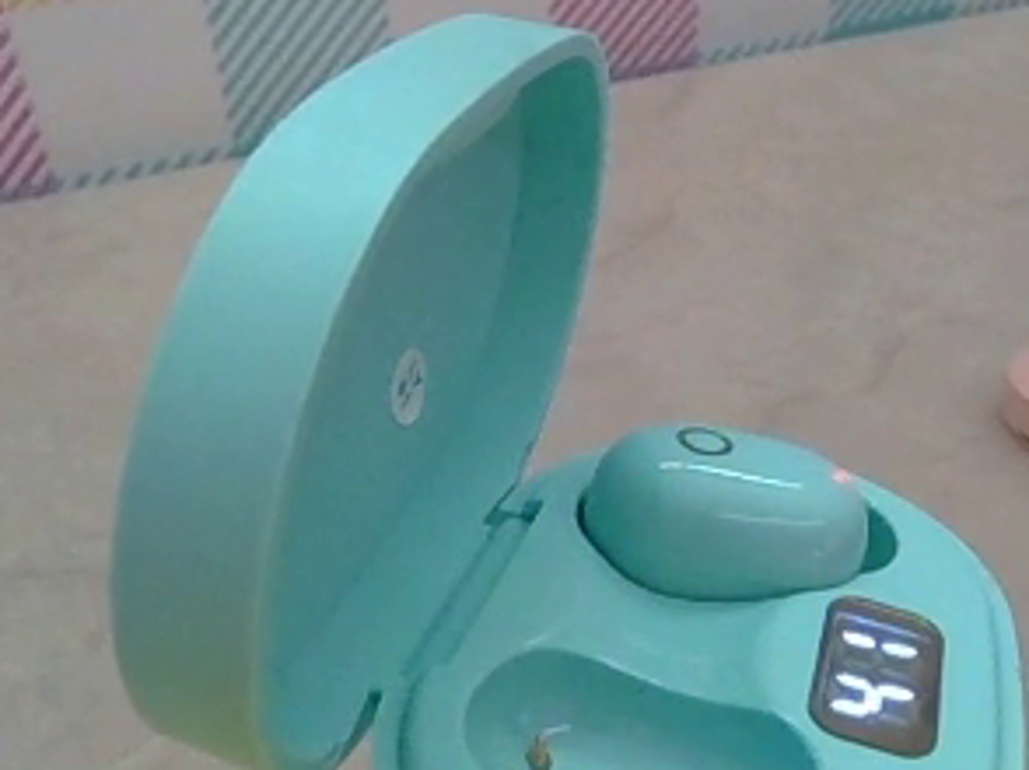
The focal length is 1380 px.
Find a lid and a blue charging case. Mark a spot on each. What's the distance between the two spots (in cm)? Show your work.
Lid: at (362, 404), depth ≈ 8.5 cm
Blue charging case: at (971, 768), depth ≈ 8.6 cm
Difference in the image plane ≈ 4.4 cm
Depth difference = 8.6 − 8.5 = 0.1 cm
Distance = √(difference in the image plane² + depth difference²) = √(4.4² + 0.1²) = 4.4 cm
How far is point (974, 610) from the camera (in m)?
0.101
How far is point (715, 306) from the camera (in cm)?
59.3
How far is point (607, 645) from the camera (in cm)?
9.3
